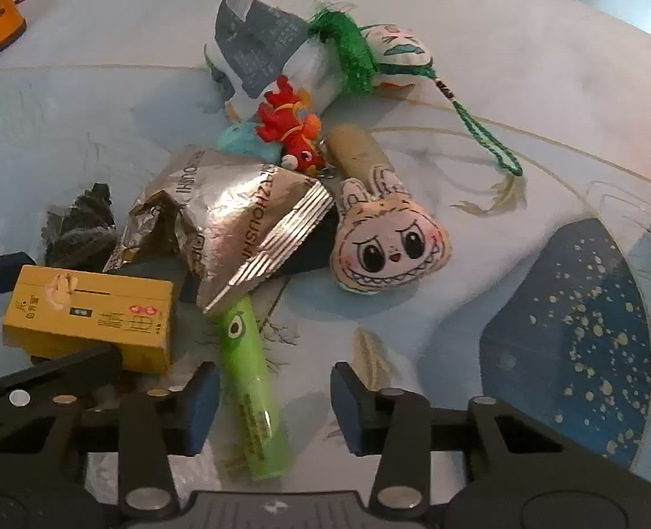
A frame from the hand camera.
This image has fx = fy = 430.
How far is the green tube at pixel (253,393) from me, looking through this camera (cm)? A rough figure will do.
about 16 cm

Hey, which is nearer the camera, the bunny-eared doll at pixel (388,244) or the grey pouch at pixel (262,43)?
the bunny-eared doll

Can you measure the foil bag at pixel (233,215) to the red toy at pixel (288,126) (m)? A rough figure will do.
about 0.07 m

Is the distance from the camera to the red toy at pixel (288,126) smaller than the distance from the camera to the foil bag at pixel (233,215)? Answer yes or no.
no

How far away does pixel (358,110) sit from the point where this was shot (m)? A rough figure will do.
about 0.26 m

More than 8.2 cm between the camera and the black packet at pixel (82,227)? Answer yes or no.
yes

